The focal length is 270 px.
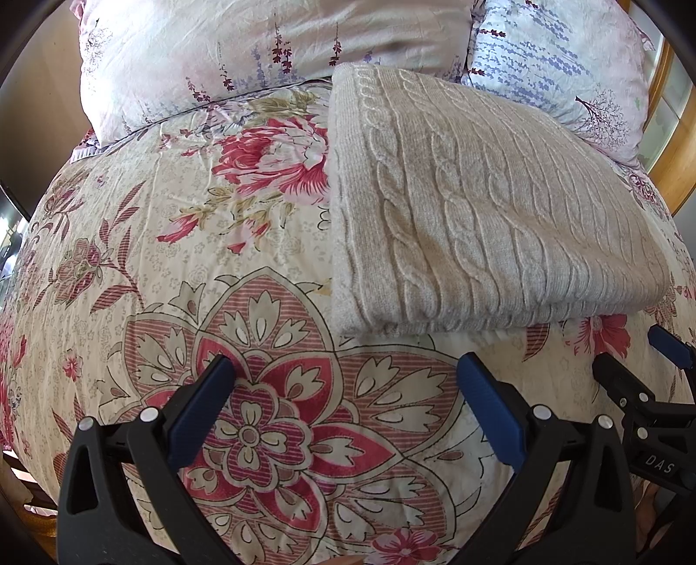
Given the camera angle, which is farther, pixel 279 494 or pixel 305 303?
pixel 305 303

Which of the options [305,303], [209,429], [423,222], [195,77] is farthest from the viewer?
[195,77]

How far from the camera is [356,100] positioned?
0.125 metres

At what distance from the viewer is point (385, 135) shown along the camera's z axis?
0.110 meters

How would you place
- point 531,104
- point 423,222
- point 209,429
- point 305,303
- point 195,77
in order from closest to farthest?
point 209,429 → point 423,222 → point 305,303 → point 195,77 → point 531,104

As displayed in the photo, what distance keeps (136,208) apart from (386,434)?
0.769ft

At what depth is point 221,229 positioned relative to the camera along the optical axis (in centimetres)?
14.5

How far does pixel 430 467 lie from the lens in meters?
0.089

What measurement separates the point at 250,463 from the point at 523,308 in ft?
0.445

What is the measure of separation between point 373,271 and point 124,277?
0.163 meters

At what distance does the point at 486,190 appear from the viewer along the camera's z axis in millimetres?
110

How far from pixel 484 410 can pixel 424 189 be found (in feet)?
0.303

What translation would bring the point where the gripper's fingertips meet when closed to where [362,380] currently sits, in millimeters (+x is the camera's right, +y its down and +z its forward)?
(7, 6, -23)

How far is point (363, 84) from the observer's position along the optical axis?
134 millimetres

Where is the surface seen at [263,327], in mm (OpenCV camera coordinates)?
(-38, 20, 118)

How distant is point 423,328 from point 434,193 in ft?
0.192

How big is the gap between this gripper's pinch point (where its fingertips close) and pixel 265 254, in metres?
0.066

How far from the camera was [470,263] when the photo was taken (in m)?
0.096

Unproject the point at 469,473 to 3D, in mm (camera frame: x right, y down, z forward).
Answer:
(54, 83, 86)

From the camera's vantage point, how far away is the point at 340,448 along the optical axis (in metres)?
0.094

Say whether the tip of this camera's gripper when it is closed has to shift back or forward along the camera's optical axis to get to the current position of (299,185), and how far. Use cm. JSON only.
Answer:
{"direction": "forward", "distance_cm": 3.0}

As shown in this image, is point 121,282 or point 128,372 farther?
point 121,282

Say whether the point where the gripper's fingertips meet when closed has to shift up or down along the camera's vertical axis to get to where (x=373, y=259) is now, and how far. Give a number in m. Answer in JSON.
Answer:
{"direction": "up", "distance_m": 0.043}

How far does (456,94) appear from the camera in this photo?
0.460 ft

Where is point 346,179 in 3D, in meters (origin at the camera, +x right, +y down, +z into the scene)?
(0.000, -0.045, 0.109)

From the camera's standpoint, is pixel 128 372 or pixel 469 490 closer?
pixel 469 490

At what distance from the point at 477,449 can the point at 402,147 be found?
0.464 ft
